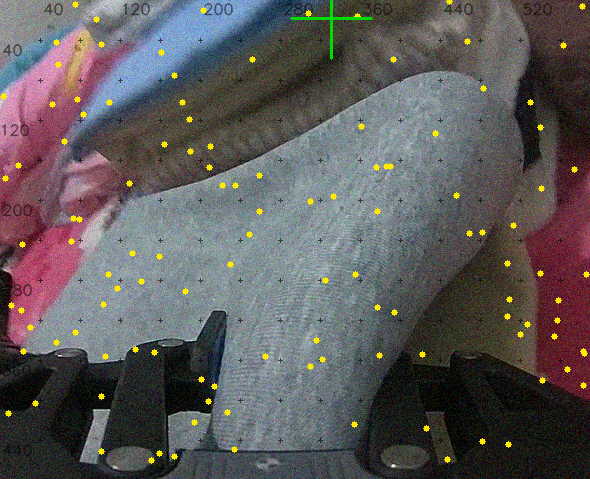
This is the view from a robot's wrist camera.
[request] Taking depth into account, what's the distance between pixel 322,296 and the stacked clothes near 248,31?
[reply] Roughly 15.5 cm.
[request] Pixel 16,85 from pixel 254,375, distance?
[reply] Roughly 90.8 cm.
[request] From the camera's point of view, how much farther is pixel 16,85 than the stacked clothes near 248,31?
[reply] Roughly 55.6 cm.
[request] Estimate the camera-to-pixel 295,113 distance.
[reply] Roughly 22.8 cm.
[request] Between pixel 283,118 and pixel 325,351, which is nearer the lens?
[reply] Pixel 325,351.
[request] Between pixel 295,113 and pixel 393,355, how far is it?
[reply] Roughly 16.6 cm.
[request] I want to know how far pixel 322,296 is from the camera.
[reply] Roughly 8.4 cm.
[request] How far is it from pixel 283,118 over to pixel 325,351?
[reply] Roughly 17.3 cm.
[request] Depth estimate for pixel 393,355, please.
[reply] Roughly 8.5 cm.
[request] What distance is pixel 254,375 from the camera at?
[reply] Roughly 7.9 cm.
